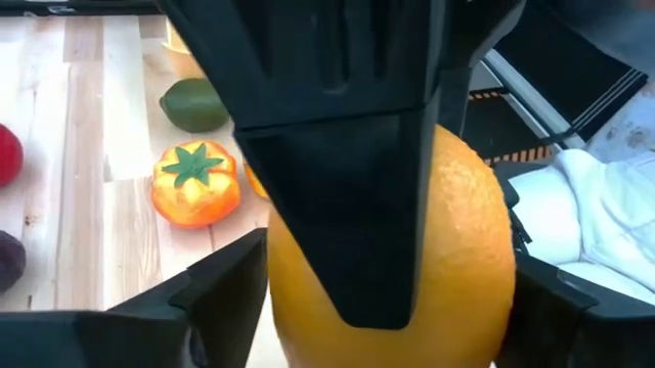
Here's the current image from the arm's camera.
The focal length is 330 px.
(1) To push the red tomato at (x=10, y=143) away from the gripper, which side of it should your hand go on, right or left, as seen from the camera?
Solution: right
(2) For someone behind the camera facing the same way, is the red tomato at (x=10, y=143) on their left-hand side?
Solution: yes
